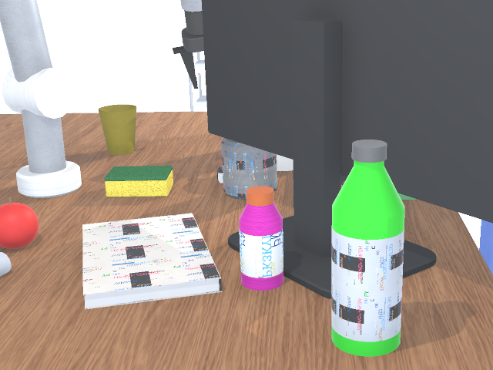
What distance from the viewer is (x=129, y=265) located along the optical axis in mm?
822

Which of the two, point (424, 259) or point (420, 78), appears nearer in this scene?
point (420, 78)

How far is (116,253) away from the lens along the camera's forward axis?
85.8 cm

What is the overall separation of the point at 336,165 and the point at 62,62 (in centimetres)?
343.3

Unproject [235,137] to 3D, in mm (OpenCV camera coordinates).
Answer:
(-15, -65, 990)

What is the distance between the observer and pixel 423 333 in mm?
689

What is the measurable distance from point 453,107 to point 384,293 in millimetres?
188

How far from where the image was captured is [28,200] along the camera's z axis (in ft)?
3.650

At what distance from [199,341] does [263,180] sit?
42.0cm

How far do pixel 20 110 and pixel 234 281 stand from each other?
1.663 ft

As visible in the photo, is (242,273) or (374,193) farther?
(242,273)

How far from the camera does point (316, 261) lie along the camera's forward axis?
83.2 centimetres

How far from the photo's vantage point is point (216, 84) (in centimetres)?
100.3

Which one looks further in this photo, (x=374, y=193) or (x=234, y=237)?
(x=234, y=237)

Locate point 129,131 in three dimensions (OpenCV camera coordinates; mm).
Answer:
(-218, -100, 1345)

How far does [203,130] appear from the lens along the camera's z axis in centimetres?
152.2

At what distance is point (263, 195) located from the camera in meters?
0.765
